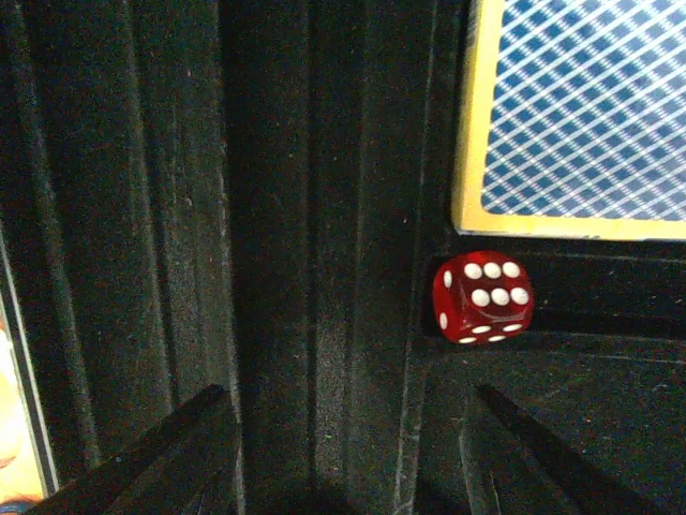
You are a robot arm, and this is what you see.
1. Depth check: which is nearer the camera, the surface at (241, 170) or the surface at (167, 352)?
the surface at (241, 170)
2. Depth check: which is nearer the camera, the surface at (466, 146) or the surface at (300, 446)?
the surface at (466, 146)
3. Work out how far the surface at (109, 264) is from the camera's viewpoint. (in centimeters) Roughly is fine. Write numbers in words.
eleven centimetres
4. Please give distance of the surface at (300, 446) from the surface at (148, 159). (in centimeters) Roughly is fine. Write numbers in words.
nine centimetres
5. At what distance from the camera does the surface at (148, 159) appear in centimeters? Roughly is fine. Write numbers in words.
eleven centimetres
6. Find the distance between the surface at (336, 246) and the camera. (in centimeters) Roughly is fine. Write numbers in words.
eleven centimetres
